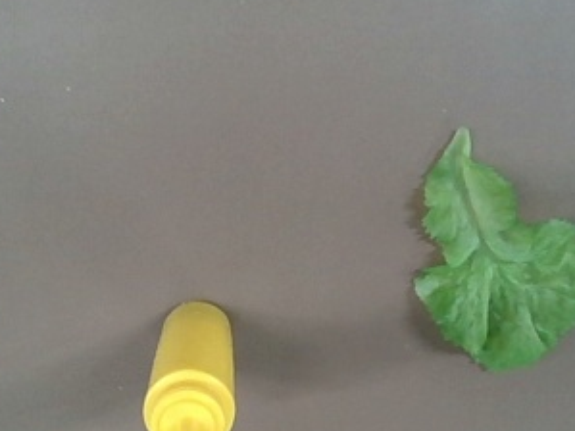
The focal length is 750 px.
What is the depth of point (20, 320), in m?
0.516
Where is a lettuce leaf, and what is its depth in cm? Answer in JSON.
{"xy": [514, 285], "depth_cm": 51.2}
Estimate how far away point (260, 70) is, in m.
0.479
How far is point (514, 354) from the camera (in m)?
0.521
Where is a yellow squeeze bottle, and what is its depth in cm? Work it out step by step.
Pixel: (191, 397)
Endpoints: (147, 427), (231, 427)
Size in pixels = 231 - 147 = 84 px
Real size ≈ 4.4 cm
Distance = focal length * real size / size in pixels = 750 * 4.4 / 84 = 39.3 cm
